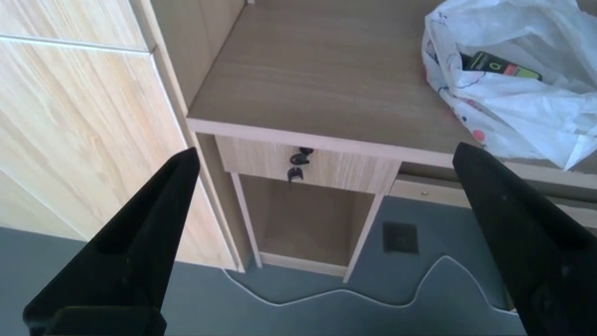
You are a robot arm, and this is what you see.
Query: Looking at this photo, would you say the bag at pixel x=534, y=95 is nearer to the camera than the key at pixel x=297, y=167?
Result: Yes.
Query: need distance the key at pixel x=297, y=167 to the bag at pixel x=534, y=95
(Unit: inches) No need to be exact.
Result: 13 in.
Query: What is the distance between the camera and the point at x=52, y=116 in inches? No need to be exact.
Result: 20 in.
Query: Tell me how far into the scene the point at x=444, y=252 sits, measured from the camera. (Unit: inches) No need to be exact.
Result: 42 in.
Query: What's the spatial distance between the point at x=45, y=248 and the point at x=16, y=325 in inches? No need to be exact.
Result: 9 in.
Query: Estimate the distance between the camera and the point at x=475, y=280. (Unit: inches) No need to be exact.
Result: 40 in.
